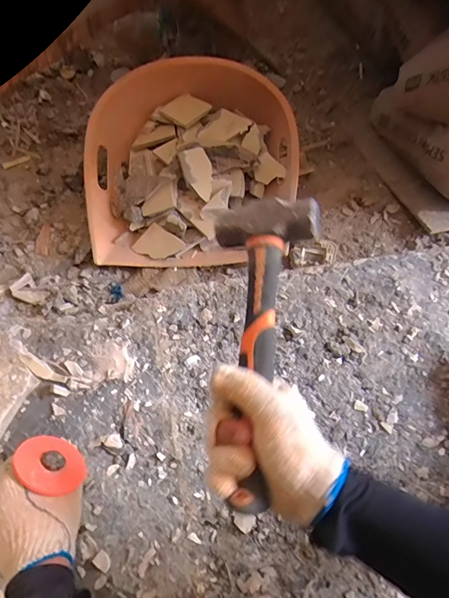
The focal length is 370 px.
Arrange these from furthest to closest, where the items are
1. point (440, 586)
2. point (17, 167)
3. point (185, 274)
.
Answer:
point (17, 167), point (185, 274), point (440, 586)

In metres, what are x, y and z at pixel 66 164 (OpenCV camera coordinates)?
(-0.359, -0.306, 0.853)

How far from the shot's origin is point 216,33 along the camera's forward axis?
38.35 inches

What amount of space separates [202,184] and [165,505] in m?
0.53

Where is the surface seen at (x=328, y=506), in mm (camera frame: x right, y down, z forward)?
(77, 153, 277)

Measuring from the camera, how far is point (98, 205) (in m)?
0.73

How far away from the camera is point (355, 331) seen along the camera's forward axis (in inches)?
23.42

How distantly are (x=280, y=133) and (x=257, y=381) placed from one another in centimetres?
59.6

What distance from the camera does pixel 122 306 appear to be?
615mm

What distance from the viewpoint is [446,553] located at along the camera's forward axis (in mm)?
299

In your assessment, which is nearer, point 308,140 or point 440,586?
point 440,586

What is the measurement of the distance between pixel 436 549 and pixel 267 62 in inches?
41.93

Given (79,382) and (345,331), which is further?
(345,331)

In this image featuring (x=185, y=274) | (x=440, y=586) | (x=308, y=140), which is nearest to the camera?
(x=440, y=586)

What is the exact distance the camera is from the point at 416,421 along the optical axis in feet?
1.79

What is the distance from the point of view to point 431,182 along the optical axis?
2.521 feet

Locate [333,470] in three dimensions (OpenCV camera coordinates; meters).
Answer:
(0.085, 0.133, 0.290)

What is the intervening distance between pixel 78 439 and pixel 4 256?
0.43 meters

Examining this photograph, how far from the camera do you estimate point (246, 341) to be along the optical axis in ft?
1.12

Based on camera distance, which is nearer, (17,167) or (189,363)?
(189,363)

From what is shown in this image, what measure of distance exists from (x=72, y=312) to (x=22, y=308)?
0.342ft

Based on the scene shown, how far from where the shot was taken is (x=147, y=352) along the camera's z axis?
56.4cm

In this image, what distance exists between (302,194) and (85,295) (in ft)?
1.67
